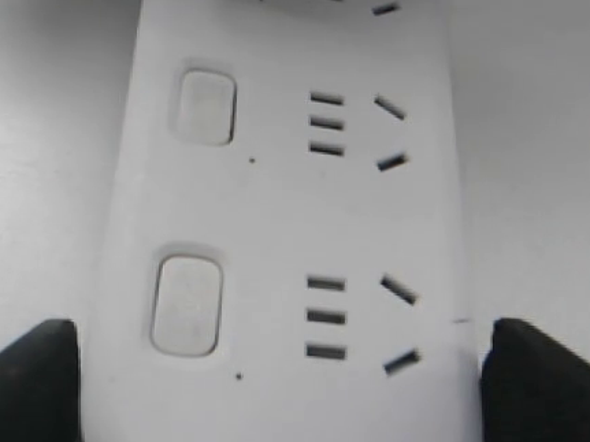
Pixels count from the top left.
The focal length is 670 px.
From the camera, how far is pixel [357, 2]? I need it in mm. ~153 millimetres
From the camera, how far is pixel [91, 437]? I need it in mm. ~96 millimetres
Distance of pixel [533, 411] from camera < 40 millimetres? no
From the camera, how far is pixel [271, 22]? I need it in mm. ~144 millimetres
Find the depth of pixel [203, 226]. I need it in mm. ~122 millimetres
